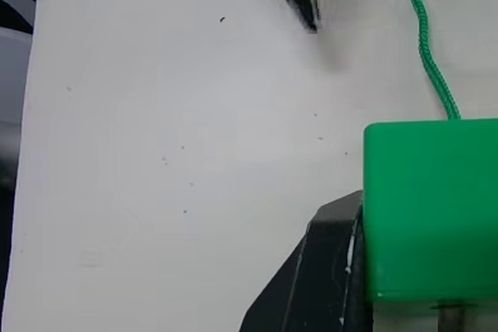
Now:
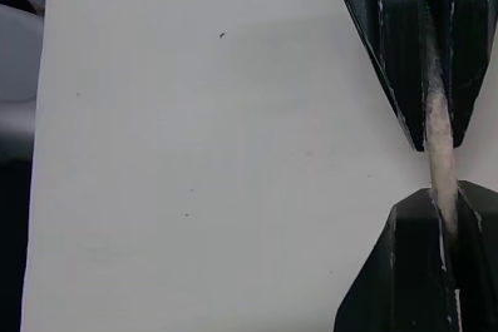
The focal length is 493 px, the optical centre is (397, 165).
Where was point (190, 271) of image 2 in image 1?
[188, 273]
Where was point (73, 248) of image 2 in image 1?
[60, 253]
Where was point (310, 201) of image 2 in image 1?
[322, 189]
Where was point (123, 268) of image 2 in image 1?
[115, 273]
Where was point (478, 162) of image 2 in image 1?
out of view
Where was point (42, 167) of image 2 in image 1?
[28, 167]
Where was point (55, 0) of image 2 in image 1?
out of view
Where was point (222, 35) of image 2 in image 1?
[222, 18]
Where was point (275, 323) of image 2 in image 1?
hidden
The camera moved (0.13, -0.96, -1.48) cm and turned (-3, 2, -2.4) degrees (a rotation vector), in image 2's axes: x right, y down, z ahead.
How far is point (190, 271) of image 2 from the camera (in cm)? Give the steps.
In image 1: (188, 273)
Lens distortion: small
Corrected for the turn = (188, 273) rotated by (3, -2, 2.4) degrees = (166, 238)
Shift in y = 238 − 271 = -33 px
Pixels from centre = 238 − 165 = 73 px
Depth = (focal length × move down − pixels from centre × move ahead) ÷ shift = (493 × (-0.96) − 73 × (-1.48)) ÷ (-33) = (-473.28 − (-108.04)) ÷ (-33) = -365.24 ÷ (-33) = 11.1 cm
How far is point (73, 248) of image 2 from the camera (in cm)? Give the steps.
In image 1: (60, 253)
Lens distortion: too large to triangulate
Estimated depth ≈ 11.8 cm
